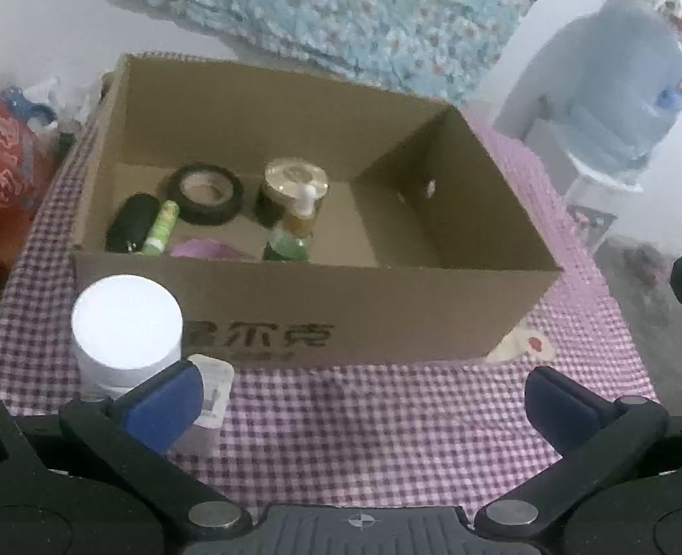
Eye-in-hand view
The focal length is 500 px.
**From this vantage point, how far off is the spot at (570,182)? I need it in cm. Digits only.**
104.1

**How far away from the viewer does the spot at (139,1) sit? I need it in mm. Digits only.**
850

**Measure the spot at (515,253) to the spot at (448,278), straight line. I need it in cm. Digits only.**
10.0

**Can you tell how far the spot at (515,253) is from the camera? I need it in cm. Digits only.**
35.2

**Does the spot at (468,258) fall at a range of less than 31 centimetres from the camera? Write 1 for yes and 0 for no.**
0

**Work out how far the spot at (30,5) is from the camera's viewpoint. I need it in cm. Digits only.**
79.8

